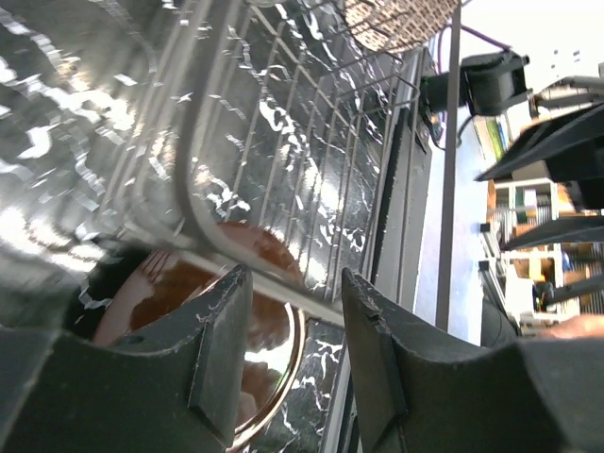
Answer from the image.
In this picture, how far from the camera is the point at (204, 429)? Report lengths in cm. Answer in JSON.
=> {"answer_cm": 7.8}
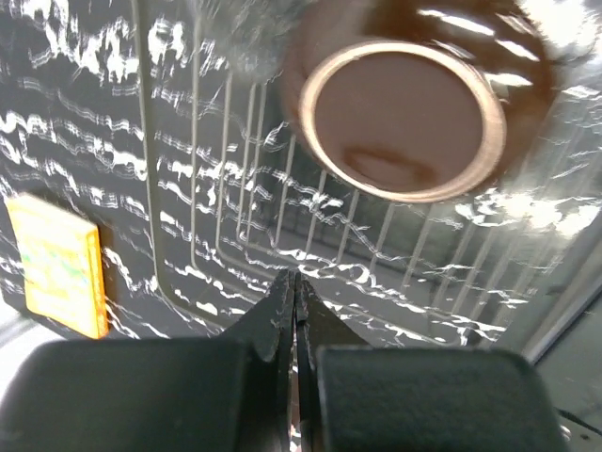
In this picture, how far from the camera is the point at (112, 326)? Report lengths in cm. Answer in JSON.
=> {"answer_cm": 56.3}
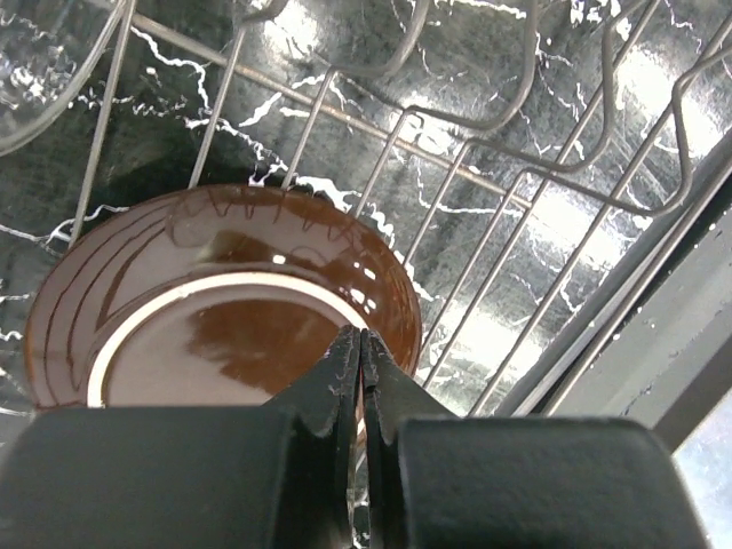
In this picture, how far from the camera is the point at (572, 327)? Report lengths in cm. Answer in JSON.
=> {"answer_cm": 27.5}
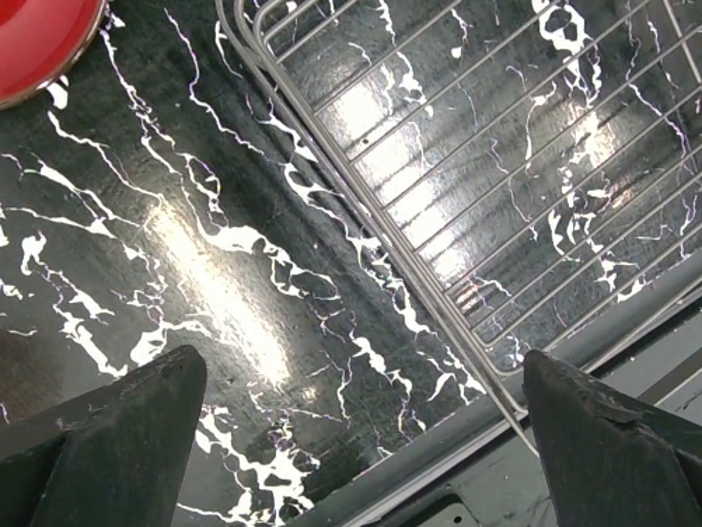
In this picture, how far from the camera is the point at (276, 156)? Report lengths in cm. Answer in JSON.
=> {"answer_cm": 29.8}
